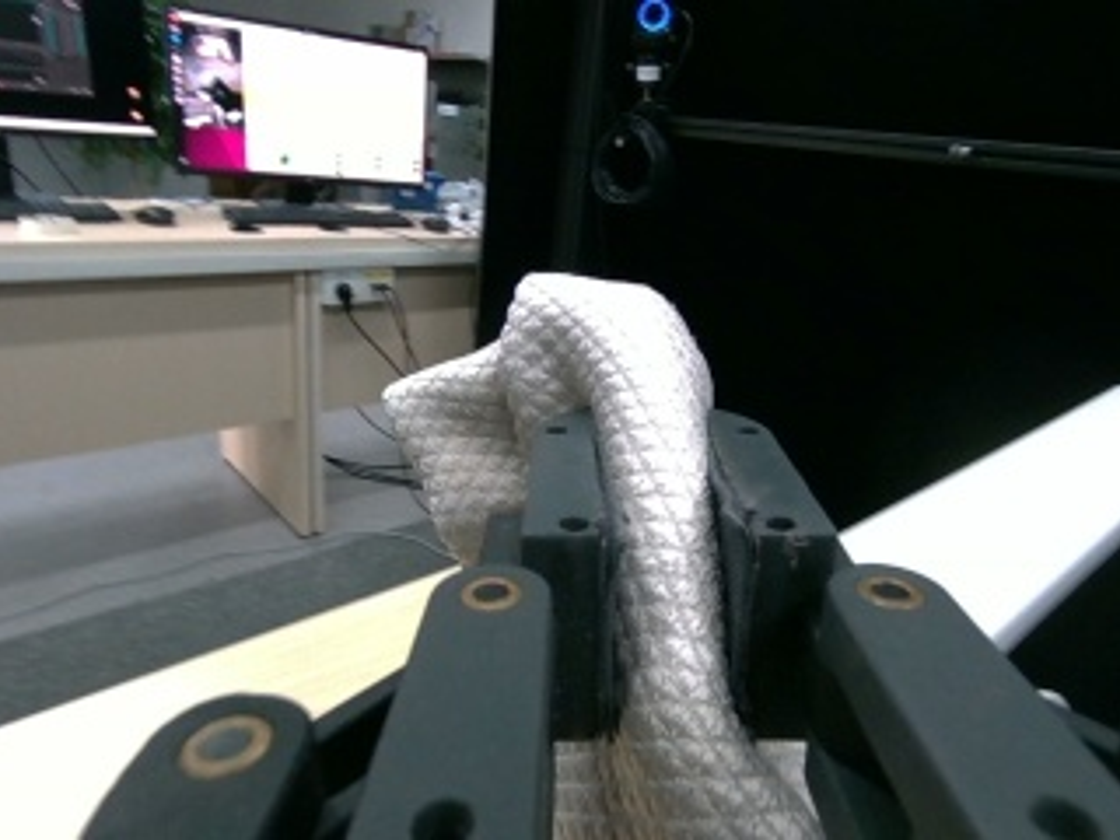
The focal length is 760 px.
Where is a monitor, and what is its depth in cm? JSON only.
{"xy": [295, 96], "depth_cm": 183.1}
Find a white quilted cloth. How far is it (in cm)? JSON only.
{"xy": [694, 768], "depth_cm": 8.0}
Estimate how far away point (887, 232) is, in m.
1.233
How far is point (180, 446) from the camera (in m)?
2.298
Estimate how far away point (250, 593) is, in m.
1.669
